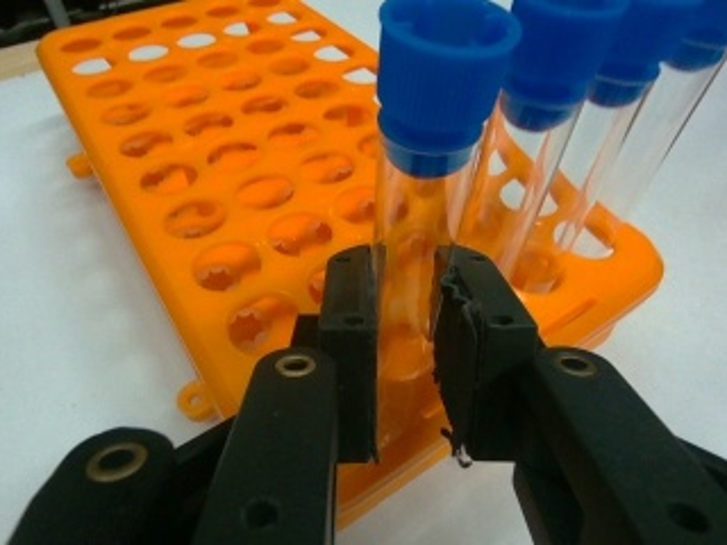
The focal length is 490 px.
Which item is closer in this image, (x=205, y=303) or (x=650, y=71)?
(x=650, y=71)

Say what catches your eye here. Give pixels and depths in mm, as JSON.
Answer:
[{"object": "matt blue plastic cap", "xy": [446, 69], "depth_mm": 47}, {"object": "tube", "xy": [421, 228], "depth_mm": 67}, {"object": "rack", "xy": [219, 194], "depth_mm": 151}]

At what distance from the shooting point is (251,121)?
0.179m

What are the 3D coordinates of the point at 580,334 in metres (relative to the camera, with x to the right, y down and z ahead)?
(0.055, 0.016, 0.126)

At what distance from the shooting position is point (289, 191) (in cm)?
15.6

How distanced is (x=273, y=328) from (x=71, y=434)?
8.1cm

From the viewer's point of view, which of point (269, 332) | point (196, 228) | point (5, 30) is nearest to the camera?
point (269, 332)

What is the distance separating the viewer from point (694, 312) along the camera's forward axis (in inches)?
7.29

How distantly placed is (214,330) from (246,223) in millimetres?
37

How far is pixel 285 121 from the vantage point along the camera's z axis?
7.06 inches

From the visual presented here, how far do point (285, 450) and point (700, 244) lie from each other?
218 millimetres

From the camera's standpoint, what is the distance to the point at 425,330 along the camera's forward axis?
8.4 centimetres

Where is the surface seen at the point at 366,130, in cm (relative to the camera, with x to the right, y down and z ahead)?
(0.1, -5.1, 17.6)

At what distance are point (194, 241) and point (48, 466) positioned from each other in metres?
0.081

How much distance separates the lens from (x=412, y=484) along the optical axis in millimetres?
143

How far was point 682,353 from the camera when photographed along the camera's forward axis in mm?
173

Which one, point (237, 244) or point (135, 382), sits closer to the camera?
point (237, 244)

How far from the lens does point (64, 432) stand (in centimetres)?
15.1
